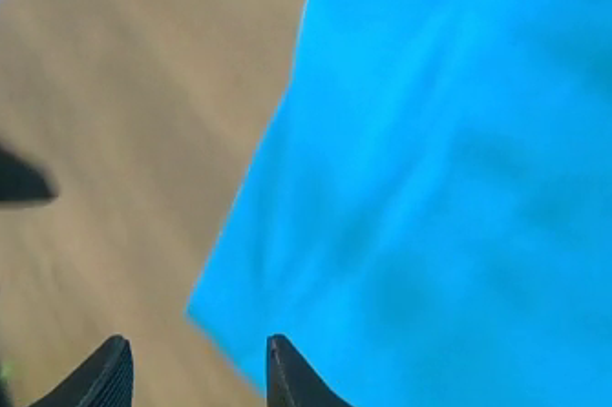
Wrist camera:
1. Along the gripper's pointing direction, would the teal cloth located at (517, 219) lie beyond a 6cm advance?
yes
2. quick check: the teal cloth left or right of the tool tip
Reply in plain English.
Right!
